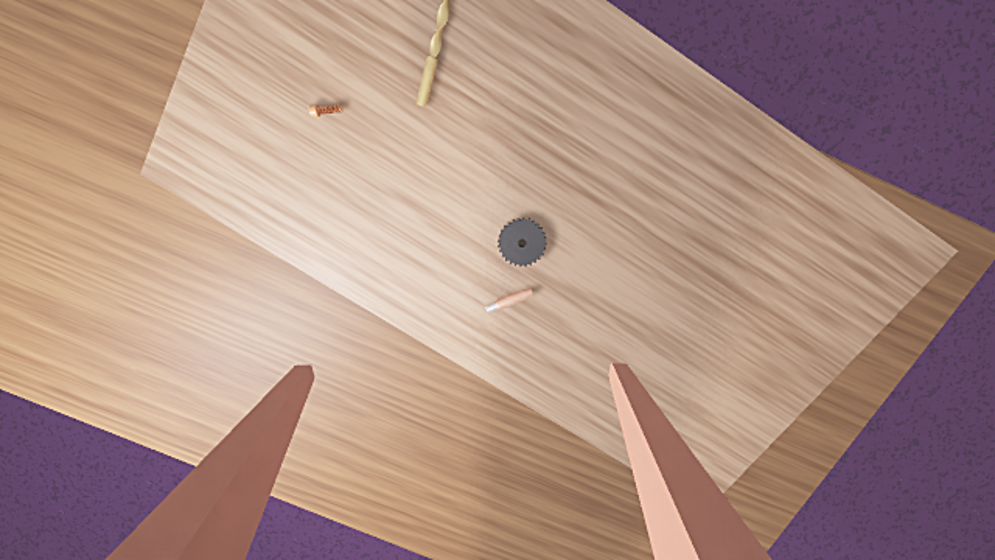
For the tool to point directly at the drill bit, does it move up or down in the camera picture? up
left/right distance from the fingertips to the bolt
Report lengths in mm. left 127 millimeters
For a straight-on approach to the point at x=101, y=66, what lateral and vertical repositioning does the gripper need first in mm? left 315 millimeters, up 58 millimeters
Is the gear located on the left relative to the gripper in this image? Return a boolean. false
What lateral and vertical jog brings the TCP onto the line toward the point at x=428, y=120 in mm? left 43 millimeters, up 21 millimeters
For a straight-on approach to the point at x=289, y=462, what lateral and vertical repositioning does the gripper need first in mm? left 204 millimeters, down 306 millimeters
